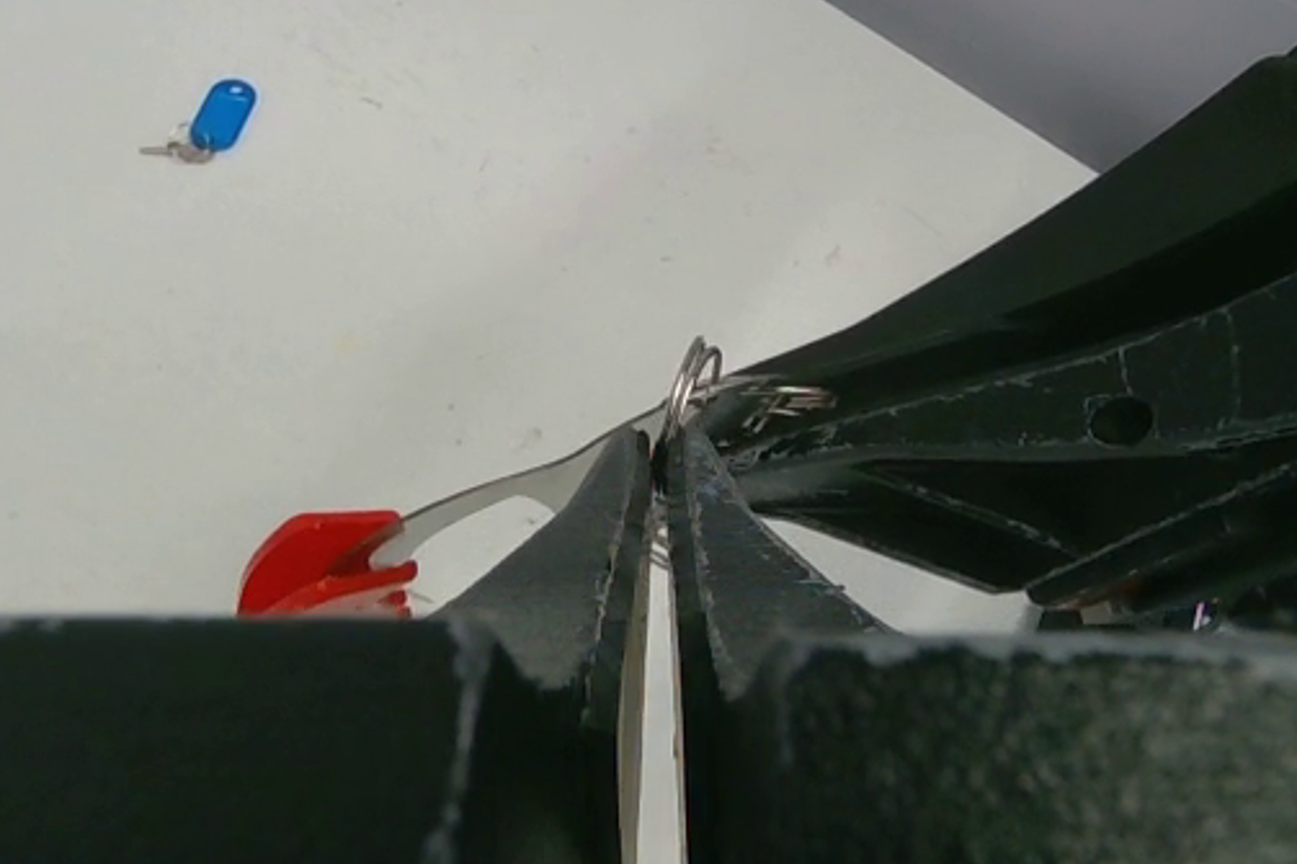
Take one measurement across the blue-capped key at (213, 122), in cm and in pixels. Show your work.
Physical size ≈ 5.2 cm
Edges: (176, 156), (253, 87)
Apparent size = √((253 - 176)² + (156 - 87)²) = 103 px
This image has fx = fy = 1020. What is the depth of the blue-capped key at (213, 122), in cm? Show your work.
Distance = focal length × physical size / apparent size = 1020 × 5.2 / 103 = 51.5 cm
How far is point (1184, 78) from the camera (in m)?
0.661
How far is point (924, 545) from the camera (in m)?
0.200
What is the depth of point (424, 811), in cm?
3.1
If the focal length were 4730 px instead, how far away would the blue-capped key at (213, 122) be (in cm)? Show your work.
Distance = focal length × physical size / apparent size = 4730 × 5.2 / 103 = 238.8 cm
